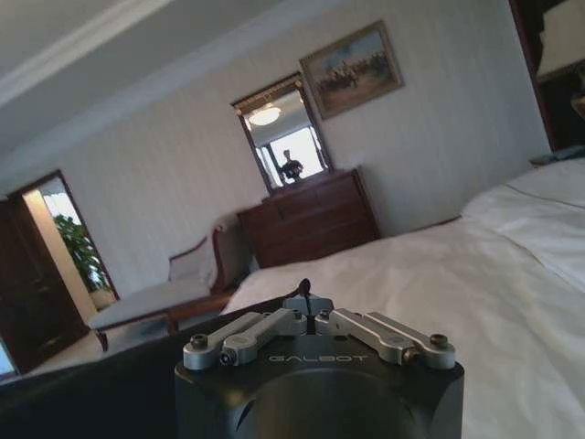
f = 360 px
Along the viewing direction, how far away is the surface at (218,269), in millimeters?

The surface at (218,269) sits about 3181 millimeters away.

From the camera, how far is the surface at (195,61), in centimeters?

The depth is 358.6 centimeters.

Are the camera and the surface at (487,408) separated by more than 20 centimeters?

yes

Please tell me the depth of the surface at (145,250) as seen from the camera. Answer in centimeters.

419.7 centimeters.

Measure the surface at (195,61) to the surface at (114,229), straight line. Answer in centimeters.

Around 213.9 centimeters, point to point.

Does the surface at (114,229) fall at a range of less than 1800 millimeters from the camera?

no

